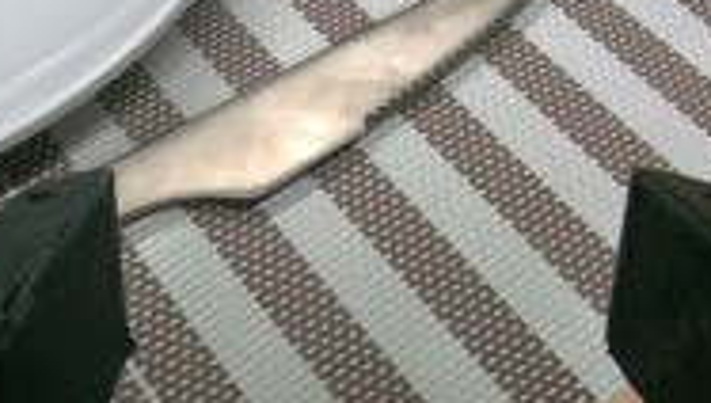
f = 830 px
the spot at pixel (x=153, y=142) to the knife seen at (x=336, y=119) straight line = 3 cm
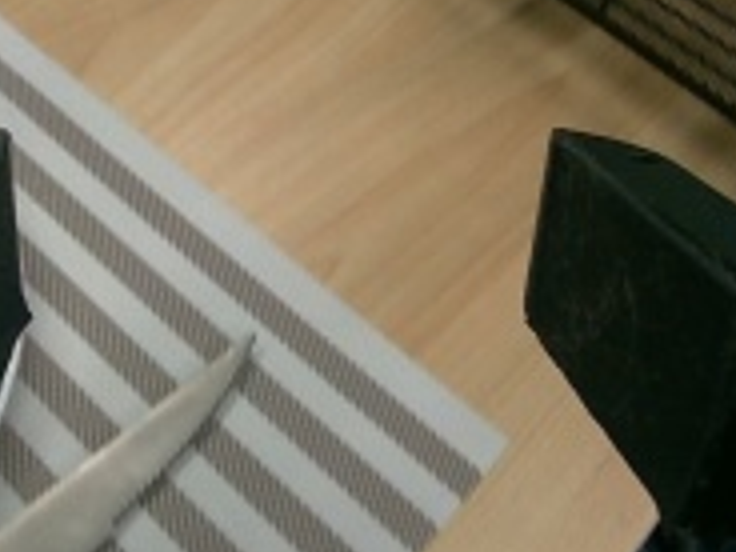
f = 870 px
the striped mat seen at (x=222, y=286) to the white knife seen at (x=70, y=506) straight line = 9 cm
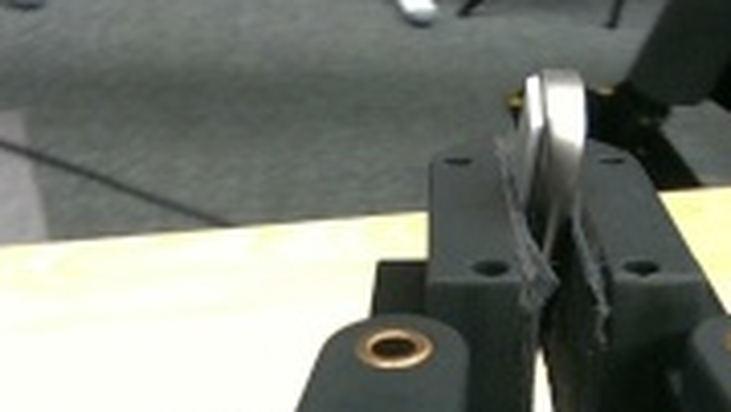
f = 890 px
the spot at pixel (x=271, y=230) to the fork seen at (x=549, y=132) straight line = 38 cm
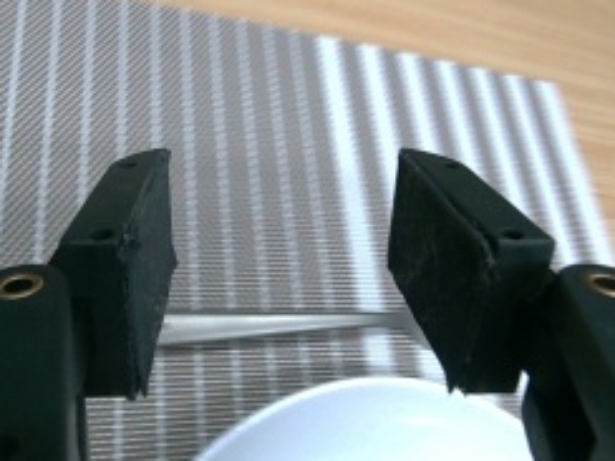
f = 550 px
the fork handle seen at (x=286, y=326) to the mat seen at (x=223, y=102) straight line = 9 cm
